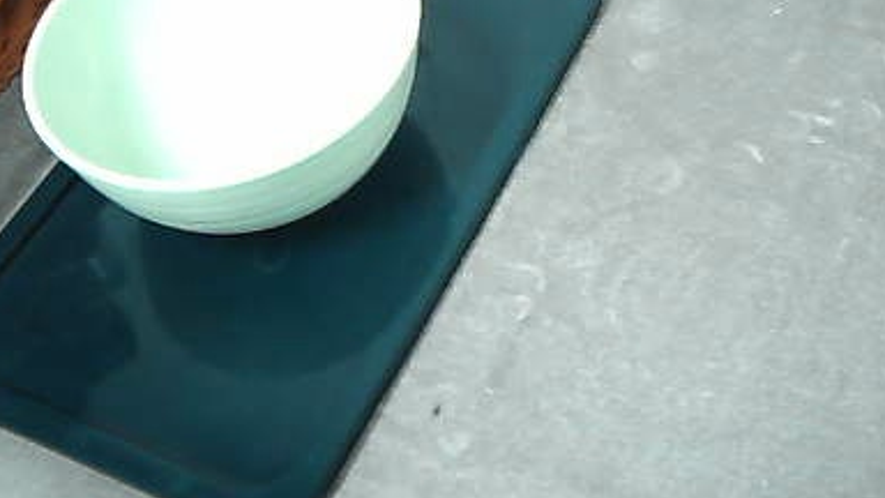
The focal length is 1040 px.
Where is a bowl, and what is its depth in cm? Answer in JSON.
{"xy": [222, 68], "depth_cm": 39.0}
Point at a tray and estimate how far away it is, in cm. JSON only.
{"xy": [215, 372], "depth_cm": 34.3}
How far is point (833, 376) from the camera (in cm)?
31.5
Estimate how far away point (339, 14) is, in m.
0.37
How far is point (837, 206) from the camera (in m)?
0.34
